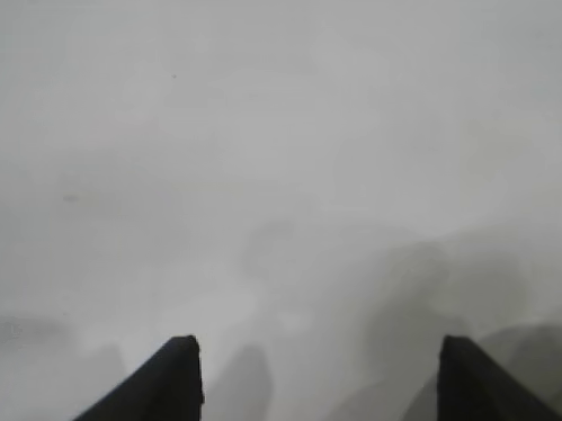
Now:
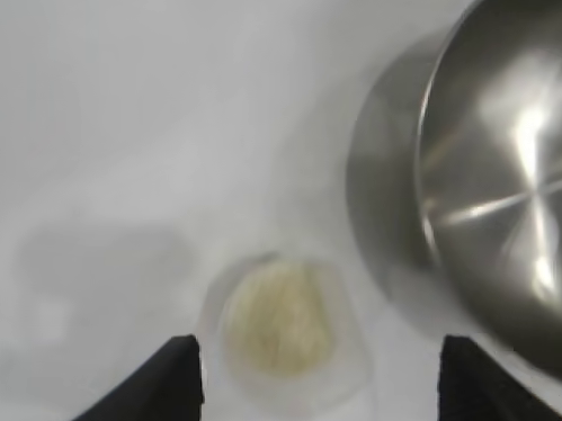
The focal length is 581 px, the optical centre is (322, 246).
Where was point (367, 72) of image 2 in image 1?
[408, 376]
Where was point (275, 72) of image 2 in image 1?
[295, 357]
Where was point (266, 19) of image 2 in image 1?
[296, 287]
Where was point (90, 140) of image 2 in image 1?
out of view
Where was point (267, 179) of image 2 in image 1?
out of view
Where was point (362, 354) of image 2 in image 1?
out of view
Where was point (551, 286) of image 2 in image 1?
out of view
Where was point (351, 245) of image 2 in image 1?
out of view
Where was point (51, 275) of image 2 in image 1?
out of view
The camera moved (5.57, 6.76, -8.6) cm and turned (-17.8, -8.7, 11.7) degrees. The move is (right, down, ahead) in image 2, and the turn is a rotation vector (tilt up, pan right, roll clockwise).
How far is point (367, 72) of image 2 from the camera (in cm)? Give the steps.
Same point in image 1: (408, 376)
Lens distortion: small
Corrected for the turn = (408, 376) rotated by (17.8, 8.7, -11.7) degrees = (506, 166)
Disparity in x = 506 - 367 = 139 px
Pixels from centre = 506 - 322 = 184 px
Depth = (focal length * move right - pixels from centre * move ahead) / disparity = (581 * 5.57 - 184 * (-8.6)) / 139 = (3236.17 - (-1582.4)) / 139 = 4818.57 / 139 = 34.7 cm
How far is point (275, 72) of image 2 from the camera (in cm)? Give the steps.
Same point in image 1: (295, 357)
Lens distortion: small
Corrected for the turn = (295, 357) rotated by (17.8, 8.7, -11.7) degrees = (388, 170)
Disparity in x = 388 - 275 = 113 px
Pixels from centre = 388 - 322 = 66 px
Depth = (focal length * move right - pixels from centre * move ahead) / disparity = (581 * 5.57 - 66 * (-8.6)) / 113 = (3236.17 - (-567.6)) / 113 = 3803.77 / 113 = 33.7 cm
